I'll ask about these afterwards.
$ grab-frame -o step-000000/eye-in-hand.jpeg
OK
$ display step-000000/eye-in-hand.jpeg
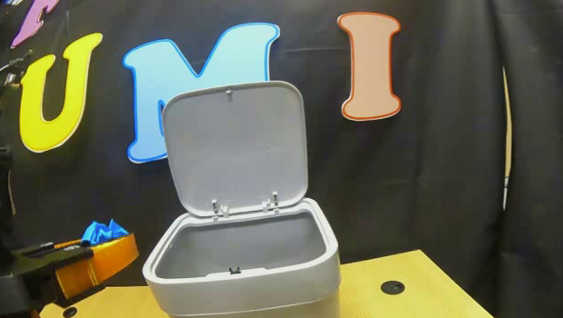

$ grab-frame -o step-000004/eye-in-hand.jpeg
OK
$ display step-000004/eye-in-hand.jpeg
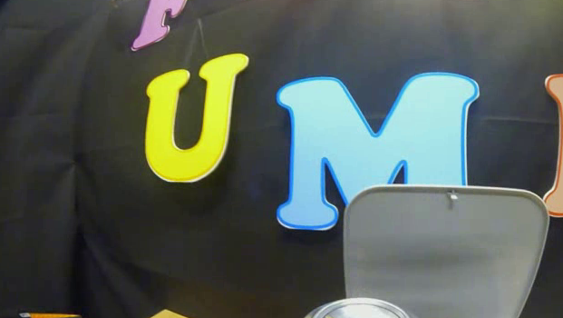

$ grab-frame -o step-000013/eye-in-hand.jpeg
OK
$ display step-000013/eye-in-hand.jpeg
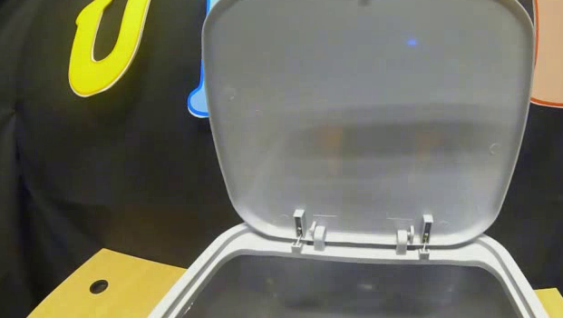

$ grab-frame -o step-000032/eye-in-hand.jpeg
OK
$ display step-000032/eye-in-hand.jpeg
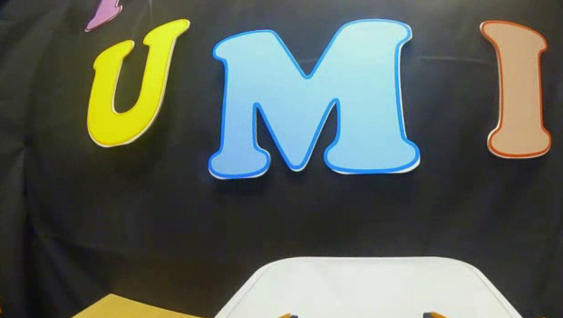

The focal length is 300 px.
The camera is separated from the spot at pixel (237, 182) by 48.7 cm.
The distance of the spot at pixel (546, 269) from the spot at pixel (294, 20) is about 71.8 cm.
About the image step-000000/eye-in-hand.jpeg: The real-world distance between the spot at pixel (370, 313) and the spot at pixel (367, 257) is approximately 22.7 cm.
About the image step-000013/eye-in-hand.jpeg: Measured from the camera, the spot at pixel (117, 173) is 52.8 cm away.
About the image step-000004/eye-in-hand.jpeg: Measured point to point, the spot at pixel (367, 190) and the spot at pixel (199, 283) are 55.8 cm apart.
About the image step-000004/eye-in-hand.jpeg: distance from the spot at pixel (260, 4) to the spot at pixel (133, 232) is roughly 70.2 cm
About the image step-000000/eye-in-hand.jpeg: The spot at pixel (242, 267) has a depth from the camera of 42.4 cm.
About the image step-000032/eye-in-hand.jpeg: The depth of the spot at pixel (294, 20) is 46.6 cm.
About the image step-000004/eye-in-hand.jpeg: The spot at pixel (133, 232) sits 70.7 cm from the camera.
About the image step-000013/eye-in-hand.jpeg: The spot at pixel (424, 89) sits 13.5 cm from the camera.
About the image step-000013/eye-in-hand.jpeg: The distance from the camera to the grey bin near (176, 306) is 13.3 cm.
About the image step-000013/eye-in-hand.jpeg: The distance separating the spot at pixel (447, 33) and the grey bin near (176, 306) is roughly 21.7 cm.
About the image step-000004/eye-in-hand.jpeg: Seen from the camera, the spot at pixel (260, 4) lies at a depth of 56.8 cm.
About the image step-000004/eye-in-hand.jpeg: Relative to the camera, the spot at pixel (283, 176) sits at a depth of 51.1 cm.
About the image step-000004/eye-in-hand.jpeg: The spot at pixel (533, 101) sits 33.2 cm from the camera.
